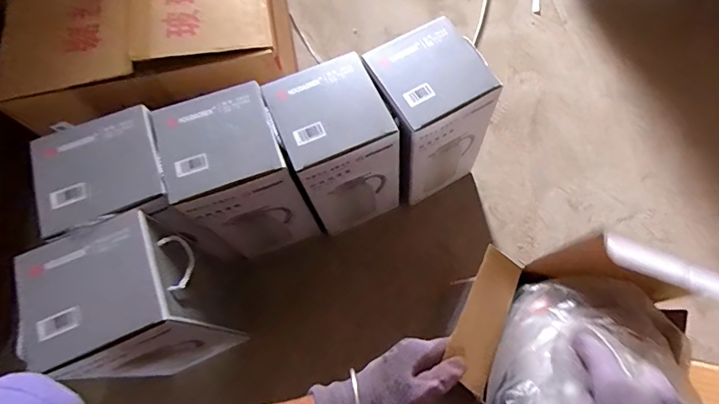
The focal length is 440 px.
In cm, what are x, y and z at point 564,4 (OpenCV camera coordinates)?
(47.9, -46.2, 97.0)

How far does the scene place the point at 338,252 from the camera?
0.823m

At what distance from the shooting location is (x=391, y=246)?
0.816 meters

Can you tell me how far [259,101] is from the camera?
61.5 centimetres

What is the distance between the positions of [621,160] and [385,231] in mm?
504

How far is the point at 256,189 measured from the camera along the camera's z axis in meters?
0.601

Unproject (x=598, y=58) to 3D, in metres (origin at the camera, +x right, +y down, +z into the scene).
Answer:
(0.541, -0.326, 0.936)

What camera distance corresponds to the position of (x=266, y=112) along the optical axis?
611mm

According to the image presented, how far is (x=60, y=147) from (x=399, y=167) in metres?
0.442

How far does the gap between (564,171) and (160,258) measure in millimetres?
714

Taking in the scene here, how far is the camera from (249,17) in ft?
2.270

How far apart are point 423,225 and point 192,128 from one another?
0.423 meters

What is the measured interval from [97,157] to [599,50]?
0.986 m

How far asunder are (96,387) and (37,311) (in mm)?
218

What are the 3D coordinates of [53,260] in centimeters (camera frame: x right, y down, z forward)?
(-34.7, 6.6, 55.2)

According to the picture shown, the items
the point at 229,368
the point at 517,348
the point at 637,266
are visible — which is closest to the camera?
the point at 637,266

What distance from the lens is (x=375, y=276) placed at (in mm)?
809

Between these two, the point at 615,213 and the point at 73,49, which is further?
the point at 615,213

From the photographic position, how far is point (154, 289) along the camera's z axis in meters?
0.536

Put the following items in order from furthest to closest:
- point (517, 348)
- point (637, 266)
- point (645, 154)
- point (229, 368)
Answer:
1. point (645, 154)
2. point (229, 368)
3. point (517, 348)
4. point (637, 266)

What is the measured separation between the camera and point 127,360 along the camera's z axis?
0.593m

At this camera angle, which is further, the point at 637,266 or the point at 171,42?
the point at 171,42

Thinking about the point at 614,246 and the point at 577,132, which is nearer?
the point at 614,246
